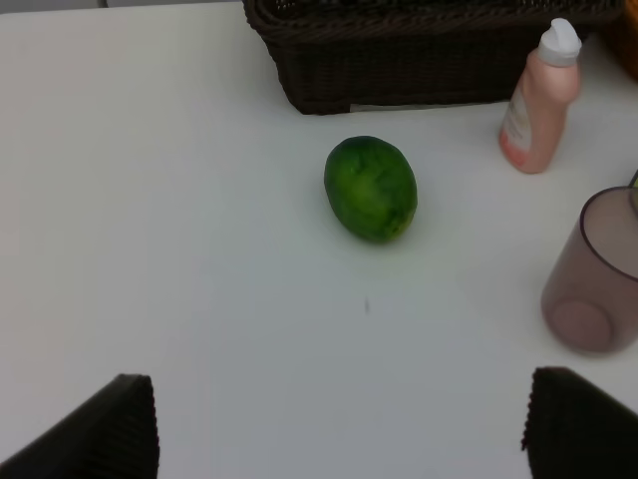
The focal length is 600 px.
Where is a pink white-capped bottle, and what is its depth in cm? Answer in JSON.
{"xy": [538, 105], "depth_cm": 44.2}
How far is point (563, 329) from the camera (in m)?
0.391
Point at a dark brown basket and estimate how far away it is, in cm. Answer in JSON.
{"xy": [429, 60], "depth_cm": 48.7}
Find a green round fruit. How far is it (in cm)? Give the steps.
Pixel: (369, 189)
Edges: (354, 137), (389, 241)
Span in the image = sqrt((389 - 354)^2 + (241 - 137)^2) = 110 px
Real span ≈ 8.2 cm
Distance from the camera = focal length * real span / span in the image = 600 * 8.2 / 110 = 44.7 cm
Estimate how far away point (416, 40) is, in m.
0.467
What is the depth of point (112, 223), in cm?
46.3
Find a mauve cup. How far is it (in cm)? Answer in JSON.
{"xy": [598, 274], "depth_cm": 33.4}
